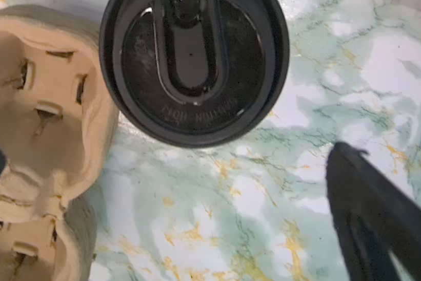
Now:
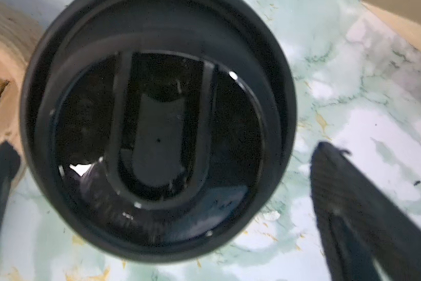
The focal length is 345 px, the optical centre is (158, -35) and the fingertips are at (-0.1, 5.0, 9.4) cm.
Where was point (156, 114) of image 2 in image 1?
[185, 37]
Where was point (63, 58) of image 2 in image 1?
[120, 19]
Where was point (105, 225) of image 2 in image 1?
[169, 122]
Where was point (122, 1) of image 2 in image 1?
out of view
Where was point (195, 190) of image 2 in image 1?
[222, 83]
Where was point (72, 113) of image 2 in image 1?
[133, 51]
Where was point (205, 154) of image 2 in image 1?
[224, 56]
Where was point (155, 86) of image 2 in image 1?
[181, 19]
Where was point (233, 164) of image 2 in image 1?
[245, 60]
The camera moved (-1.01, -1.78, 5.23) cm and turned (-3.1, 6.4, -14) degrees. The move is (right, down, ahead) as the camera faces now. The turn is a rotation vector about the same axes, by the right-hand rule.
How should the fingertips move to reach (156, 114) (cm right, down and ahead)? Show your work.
In image 1: (185, 37)
Lens distortion: small
Corrected for the turn = (185, 37) rotated by (3.1, -6.4, 14) degrees = (131, 18)
Shift in y = 18 - 114 = -96 px
Pixels from centre = 18 - (-35) = 53 px
Depth = (focal length × move down - pixels from centre × move ahead) / shift = (345 × (-1.78) - 53 × 5.23) / (-96) = (-614.1 - 277.19) / (-96) = -891.29 / (-96) = 9.3 cm
Right of the camera ≈ 0.0 cm
Down from the camera ≈ 3.8 cm
From the fingertips = (right, down, depth) - fingertips = (0.0, 3.8, 9.3) - (-0.1, 5.0, 9.4) = (0.1, -1.2, -0.1) cm
Between the fingers? maybe
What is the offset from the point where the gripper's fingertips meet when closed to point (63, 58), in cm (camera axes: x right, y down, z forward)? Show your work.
In image 1: (120, 19)
Lens distortion: small
Corrected for the turn = (120, 19) rotated by (3.1, -6.4, 14) degrees = (71, -15)
Shift in y = -15 - 58 = -73 px
Pixels from centre = -15 - (-35) = 20 px
Depth = (focal length × move down - pixels from centre × move ahead) / shift = (345 × (-1.78) - 20 × 5.23) / (-73) = (-614.1 - 104.6) / (-73) = -718.7 / (-73) = 9.8 cm
Right of the camera ≈ -2.7 cm
Down from the camera ≈ 2.5 cm
From the fingertips = (right, down, depth) - fingertips = (-2.7, 2.5, 9.8) - (-0.1, 5.0, 9.4) = (-2.6, -2.5, 0.4) cm
Between the fingers? no
